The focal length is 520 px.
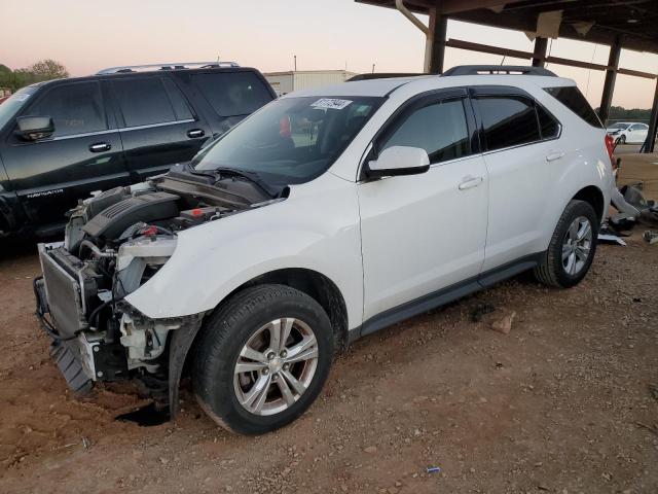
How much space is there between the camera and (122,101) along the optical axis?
584cm

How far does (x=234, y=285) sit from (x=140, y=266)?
49 cm

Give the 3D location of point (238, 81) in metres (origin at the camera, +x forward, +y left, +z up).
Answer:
(6.64, 1.16, 2.10)

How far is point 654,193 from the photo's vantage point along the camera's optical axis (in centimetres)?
877

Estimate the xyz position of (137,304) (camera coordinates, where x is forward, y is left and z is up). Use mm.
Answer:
(2379, 874, -260)

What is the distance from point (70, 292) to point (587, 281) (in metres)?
4.46

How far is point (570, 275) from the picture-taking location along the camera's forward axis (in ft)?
15.3

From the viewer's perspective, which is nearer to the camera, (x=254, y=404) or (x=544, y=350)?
(x=254, y=404)

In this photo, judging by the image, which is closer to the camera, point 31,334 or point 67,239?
point 67,239

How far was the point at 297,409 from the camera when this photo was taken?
9.49ft

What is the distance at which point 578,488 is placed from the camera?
8.01ft

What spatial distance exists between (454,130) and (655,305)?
8.17 ft

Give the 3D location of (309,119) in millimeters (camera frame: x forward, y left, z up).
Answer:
(3576, 130, 870)

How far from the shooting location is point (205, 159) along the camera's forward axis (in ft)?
12.6

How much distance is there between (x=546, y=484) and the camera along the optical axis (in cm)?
247

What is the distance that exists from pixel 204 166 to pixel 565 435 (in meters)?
2.81

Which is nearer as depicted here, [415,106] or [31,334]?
[415,106]

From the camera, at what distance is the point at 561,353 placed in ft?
12.1

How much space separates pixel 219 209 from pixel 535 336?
8.41ft

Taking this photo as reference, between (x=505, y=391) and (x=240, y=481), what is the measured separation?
5.54ft

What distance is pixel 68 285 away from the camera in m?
2.65

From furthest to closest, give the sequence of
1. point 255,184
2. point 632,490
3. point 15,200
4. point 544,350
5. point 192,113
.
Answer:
point 192,113 > point 15,200 > point 544,350 > point 255,184 > point 632,490

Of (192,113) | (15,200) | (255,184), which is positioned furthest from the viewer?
(192,113)
